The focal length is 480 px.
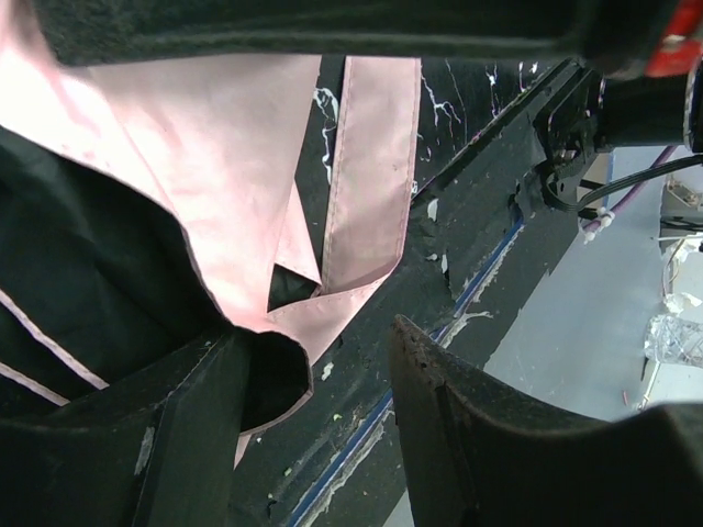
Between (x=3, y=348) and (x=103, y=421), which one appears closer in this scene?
(x=103, y=421)

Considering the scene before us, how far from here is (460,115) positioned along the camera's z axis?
240 mm

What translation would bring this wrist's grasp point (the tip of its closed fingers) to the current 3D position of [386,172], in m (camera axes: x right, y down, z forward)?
(0.024, -0.053, 0.030)

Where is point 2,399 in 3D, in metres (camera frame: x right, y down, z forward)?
(-0.081, 0.032, 0.104)

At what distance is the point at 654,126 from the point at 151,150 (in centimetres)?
35.5

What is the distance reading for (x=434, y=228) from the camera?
0.235 metres

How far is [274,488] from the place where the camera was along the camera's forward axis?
17.5cm

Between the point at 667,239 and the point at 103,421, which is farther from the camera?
the point at 667,239

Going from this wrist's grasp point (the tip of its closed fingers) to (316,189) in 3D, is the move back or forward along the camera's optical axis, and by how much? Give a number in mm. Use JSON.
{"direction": "forward", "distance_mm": 23}

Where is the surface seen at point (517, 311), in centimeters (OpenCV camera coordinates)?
(10.9, 3.2, 32.0)

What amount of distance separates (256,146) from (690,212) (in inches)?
27.03

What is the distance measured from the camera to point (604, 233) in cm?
45.2

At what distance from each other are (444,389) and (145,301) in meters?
0.082

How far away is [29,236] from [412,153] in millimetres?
129

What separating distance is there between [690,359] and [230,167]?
72.6 cm

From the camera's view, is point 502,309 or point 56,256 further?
point 502,309

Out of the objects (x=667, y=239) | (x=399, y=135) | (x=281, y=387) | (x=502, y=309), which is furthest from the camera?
(x=667, y=239)

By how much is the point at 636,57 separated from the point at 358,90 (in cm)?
12.0

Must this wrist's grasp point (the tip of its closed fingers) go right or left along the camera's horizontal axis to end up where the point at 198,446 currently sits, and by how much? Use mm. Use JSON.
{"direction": "left", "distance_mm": 18}

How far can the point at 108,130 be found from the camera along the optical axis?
0.088 m

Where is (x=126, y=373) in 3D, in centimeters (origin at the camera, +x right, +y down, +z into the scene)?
(-6.2, 3.0, 12.6)

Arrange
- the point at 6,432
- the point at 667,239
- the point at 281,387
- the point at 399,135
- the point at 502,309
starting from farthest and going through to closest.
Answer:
the point at 667,239 → the point at 502,309 → the point at 399,135 → the point at 281,387 → the point at 6,432

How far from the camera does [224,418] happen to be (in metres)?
0.111

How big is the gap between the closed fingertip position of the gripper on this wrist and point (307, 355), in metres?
0.012

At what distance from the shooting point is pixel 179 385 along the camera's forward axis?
0.087m

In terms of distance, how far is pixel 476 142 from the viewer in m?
0.255

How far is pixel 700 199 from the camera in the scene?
0.625 meters
